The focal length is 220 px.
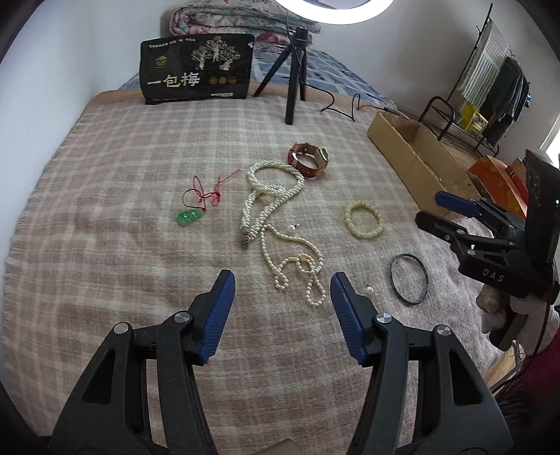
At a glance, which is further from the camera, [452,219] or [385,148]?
[385,148]

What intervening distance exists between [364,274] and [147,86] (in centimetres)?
50.2

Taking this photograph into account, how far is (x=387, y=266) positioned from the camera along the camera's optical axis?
23.8cm

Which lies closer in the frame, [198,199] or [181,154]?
[198,199]

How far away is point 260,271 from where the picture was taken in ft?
0.674

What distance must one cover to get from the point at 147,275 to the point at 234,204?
125mm

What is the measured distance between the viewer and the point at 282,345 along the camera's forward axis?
0.170 metres

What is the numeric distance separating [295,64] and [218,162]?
0.802 feet

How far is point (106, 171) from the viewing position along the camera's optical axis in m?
0.228

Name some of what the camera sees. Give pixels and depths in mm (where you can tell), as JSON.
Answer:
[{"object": "small pearl earring", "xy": [369, 288], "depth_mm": 212}, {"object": "thick twisted pearl necklace", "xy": [269, 196]}, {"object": "yellow bead bracelet", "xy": [362, 220]}, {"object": "black printed bag", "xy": [196, 70], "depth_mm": 329}, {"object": "thin pearl necklace", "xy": [297, 262]}, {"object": "brown leather watch", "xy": [308, 161]}]

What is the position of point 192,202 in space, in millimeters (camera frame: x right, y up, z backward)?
(-101, 21, -233)

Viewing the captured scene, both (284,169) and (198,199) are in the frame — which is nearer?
(198,199)

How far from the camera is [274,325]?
0.585 feet

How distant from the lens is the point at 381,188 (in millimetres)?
319

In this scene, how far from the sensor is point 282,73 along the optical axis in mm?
626

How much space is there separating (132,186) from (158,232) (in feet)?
0.281

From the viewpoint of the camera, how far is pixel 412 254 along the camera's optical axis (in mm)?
256

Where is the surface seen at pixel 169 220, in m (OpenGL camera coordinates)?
(-0.120, 0.000, -0.214)
